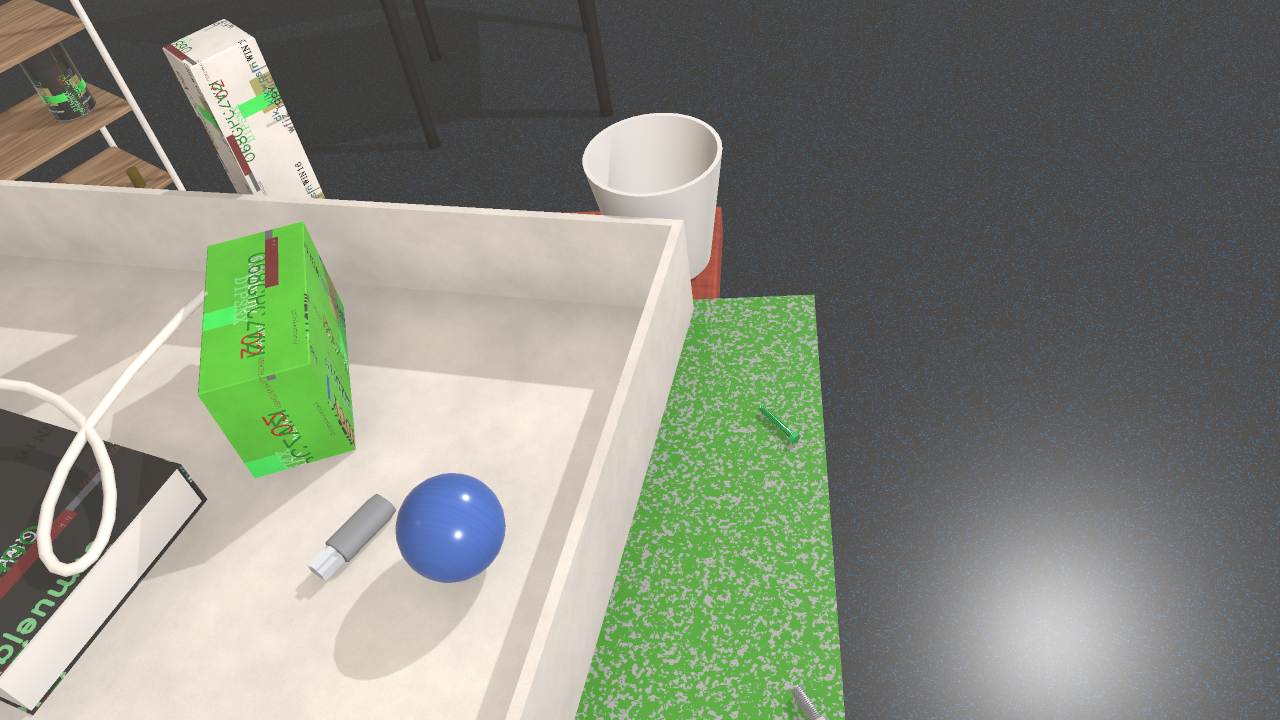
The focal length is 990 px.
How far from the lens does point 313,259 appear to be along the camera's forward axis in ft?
2.079

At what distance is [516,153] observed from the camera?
208.3 cm

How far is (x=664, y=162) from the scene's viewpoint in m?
0.682

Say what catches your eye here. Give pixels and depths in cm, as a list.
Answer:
- ball (450,527): 49.0 cm

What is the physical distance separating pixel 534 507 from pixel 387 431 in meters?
0.116

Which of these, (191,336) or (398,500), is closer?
(398,500)

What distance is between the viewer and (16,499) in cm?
55.8

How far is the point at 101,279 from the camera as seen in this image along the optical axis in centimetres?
74.9

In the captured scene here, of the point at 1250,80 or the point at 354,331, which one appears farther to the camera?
the point at 1250,80

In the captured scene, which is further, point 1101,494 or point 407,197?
point 407,197

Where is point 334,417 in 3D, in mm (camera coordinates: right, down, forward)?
(-179, 34, 577)

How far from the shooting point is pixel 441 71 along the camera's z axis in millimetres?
2358

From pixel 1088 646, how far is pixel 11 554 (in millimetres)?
1142

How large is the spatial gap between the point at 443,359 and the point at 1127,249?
4.620 ft

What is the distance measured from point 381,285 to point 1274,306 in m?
1.444

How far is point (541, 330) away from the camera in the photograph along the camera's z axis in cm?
65.2

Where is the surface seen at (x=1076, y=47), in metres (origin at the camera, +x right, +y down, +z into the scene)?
(0.928, -0.665, 2.098)

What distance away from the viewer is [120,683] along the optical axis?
1.675ft
